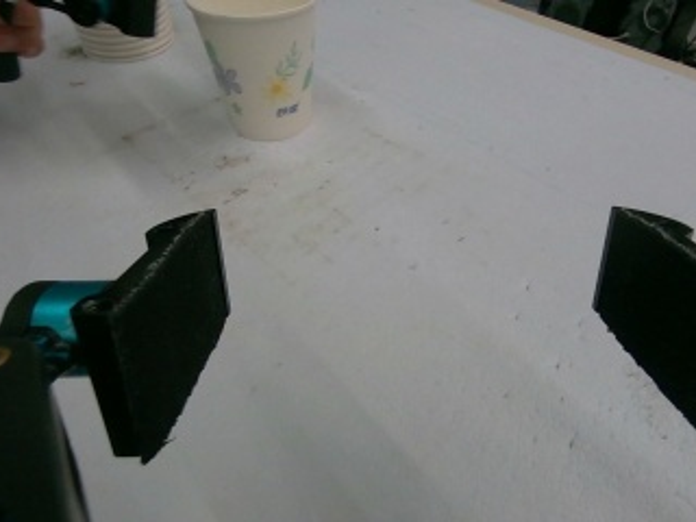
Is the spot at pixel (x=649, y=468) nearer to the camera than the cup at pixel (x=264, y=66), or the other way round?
the spot at pixel (x=649, y=468)
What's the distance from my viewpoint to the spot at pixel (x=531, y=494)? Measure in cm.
approx. 16.3 centimeters
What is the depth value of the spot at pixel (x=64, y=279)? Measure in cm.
approx. 23.3 centimeters
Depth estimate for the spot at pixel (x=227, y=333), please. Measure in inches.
approx. 8.3 inches
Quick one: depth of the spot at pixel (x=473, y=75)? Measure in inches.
approx. 14.4 inches
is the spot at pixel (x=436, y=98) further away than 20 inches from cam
nope
